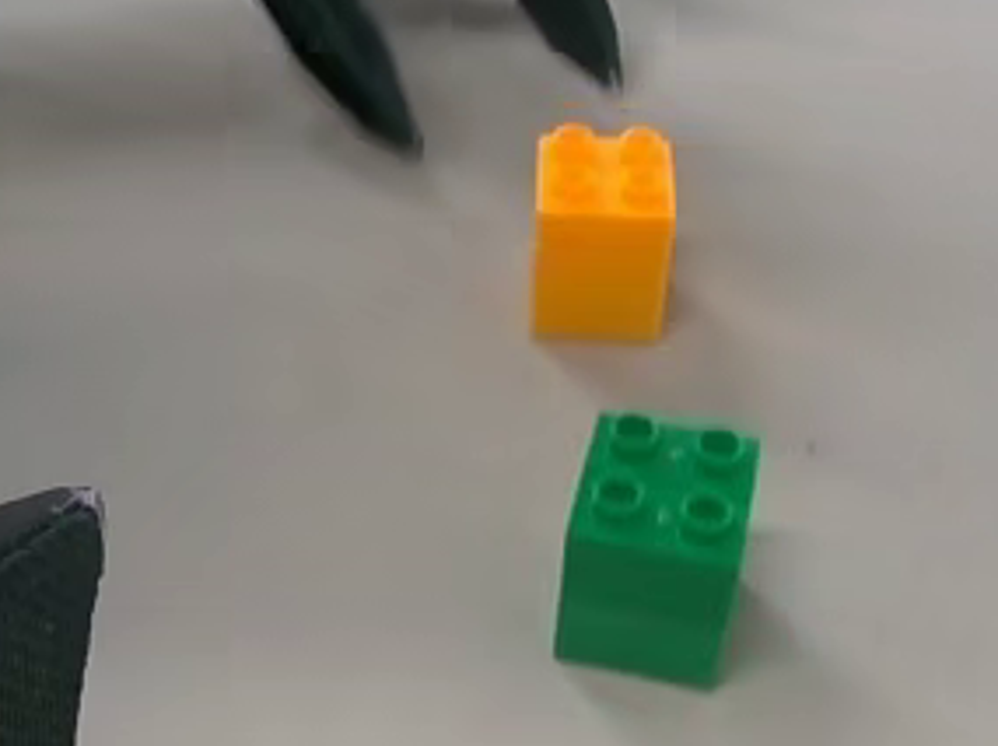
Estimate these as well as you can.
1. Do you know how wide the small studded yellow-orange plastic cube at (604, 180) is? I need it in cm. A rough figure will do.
3 cm
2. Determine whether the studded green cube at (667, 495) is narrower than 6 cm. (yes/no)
yes
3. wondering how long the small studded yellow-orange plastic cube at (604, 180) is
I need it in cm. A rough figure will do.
5 cm
